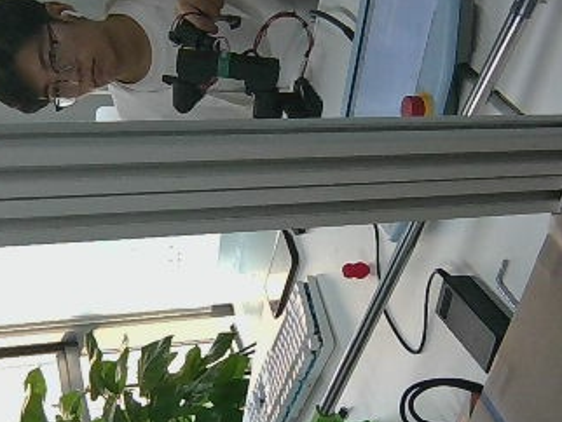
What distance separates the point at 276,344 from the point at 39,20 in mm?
692

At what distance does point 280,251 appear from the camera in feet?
4.490

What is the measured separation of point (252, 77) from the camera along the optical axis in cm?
118.0

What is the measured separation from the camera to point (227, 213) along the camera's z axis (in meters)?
0.465

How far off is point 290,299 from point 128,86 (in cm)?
56.7

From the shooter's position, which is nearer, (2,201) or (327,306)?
(2,201)

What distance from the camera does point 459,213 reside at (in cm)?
51.8

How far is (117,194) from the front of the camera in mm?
434

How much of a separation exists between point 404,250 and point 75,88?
2.680ft

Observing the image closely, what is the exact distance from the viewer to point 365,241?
1.060 meters

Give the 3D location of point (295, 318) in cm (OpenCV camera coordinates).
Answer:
(2.3, 16.7, 125.3)

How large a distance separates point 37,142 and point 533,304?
39.0 centimetres

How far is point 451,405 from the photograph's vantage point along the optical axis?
0.843m

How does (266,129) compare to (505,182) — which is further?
(505,182)

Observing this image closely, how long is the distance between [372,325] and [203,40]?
514 millimetres

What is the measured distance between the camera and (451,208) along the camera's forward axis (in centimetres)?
51.4

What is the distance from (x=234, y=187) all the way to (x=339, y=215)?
0.071m

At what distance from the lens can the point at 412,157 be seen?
488 mm

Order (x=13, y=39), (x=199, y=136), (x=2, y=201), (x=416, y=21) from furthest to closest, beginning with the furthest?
(x=13, y=39) > (x=416, y=21) > (x=199, y=136) > (x=2, y=201)

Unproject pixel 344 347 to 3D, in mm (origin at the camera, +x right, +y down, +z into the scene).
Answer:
(90, 194, 1142)

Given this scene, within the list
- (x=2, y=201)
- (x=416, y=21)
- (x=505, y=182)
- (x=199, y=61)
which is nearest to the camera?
(x=2, y=201)

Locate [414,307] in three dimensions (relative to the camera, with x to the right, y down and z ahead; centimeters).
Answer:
(15.5, 11.3, 94.4)

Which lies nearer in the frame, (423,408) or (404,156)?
(404,156)
